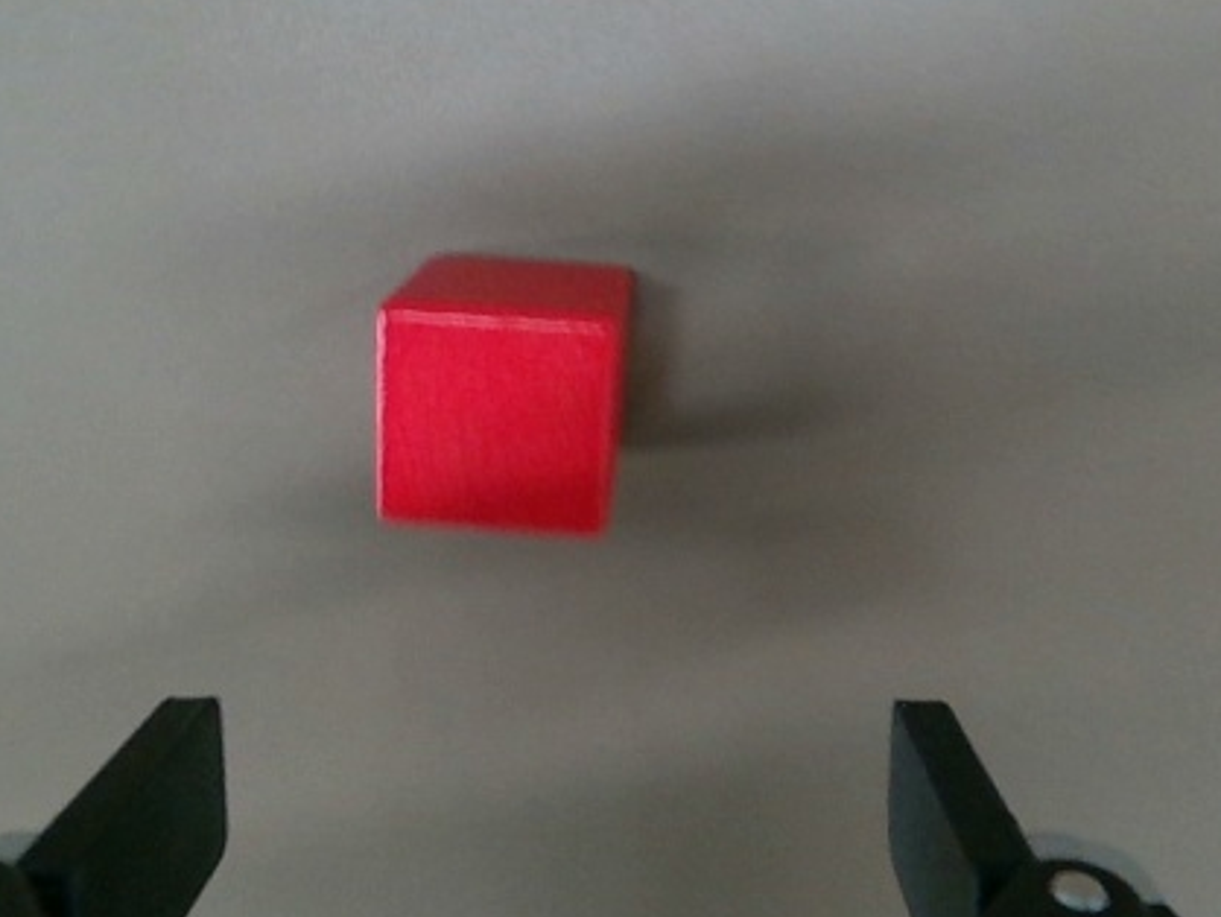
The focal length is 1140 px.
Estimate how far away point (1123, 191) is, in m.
0.265
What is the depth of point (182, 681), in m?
0.307
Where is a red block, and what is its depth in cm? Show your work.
Location: (500, 351)
Endpoints: (378, 383), (623, 402)
Span in the image = sqrt((623 - 378)**2 + (402 - 383)**2) = 246 px
Physical span ~ 5.0 cm
Depth = focal length * physical span / span in the image = 1140 * 5.0 / 246 = 23.2 cm
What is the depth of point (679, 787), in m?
0.309
